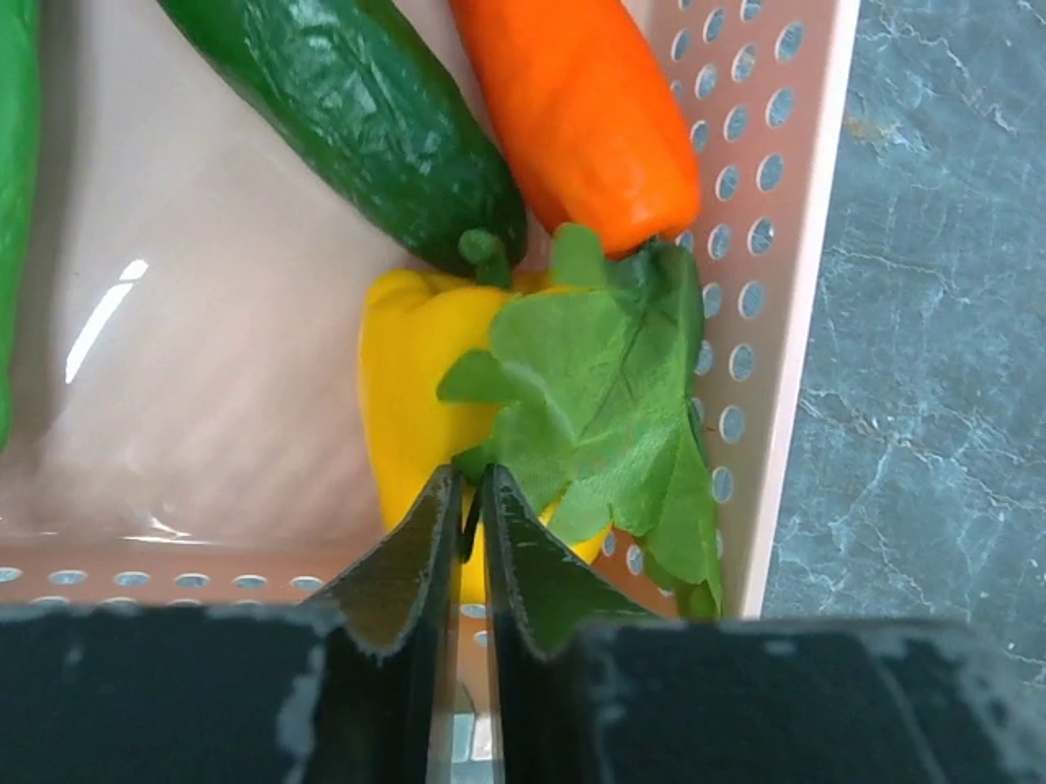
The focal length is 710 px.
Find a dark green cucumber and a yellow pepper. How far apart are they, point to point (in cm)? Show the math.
Dark green cucumber: at (324, 61), depth ~ 16.3 cm
Yellow pepper: at (429, 311), depth ~ 16.8 cm
Gap in the image plane ~ 6.2 cm
Depth gap = 16.8 - 16.3 = 0.5 cm
Straight-line distance = sqrt(gap in the image plane**2 + depth gap**2) = sqrt(6.2**2 + 0.5**2) = 6.2 cm
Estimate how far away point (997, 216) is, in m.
0.271
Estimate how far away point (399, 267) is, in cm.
20.9
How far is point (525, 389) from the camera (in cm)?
14.9
